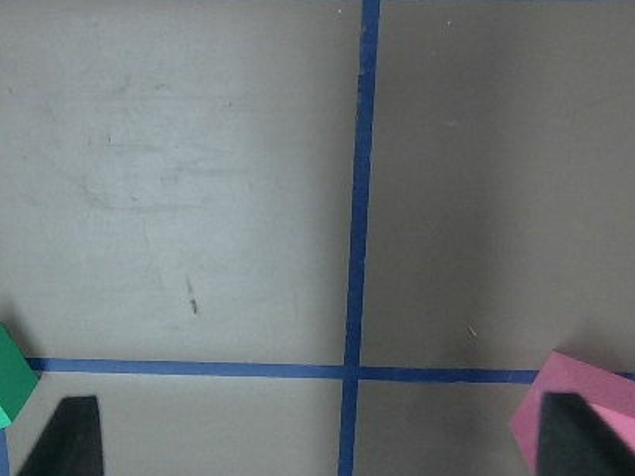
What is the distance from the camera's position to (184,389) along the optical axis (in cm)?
48.0

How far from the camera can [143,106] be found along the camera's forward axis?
419 mm

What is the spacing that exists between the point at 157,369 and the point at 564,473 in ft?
1.226

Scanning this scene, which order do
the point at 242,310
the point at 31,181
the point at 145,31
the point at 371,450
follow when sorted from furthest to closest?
1. the point at 371,450
2. the point at 242,310
3. the point at 31,181
4. the point at 145,31

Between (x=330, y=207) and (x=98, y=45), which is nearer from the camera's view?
(x=98, y=45)

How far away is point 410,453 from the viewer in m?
0.498

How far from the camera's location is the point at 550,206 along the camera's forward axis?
1.457 feet

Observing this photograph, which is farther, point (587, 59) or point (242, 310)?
point (242, 310)

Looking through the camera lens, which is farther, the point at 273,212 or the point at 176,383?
the point at 176,383

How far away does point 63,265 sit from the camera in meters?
0.450

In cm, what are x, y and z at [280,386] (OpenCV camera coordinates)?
(-2.4, 9.8, 48.0)

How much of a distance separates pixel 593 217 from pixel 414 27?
0.515 feet

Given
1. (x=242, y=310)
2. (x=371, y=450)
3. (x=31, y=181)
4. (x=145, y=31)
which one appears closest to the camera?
(x=145, y=31)

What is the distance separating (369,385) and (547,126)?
0.639ft

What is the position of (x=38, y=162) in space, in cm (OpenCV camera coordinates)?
(-16.8, -4.6, 42.8)

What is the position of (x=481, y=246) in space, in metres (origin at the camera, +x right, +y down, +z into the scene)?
(0.099, 0.005, 0.451)

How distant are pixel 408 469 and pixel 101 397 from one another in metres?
0.213

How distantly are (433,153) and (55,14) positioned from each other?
0.231m

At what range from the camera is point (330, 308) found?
1.519 ft

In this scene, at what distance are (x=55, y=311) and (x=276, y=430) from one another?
166 millimetres

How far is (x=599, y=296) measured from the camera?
0.463 metres

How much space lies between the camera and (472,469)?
1.651ft

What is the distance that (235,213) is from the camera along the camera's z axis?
441 mm
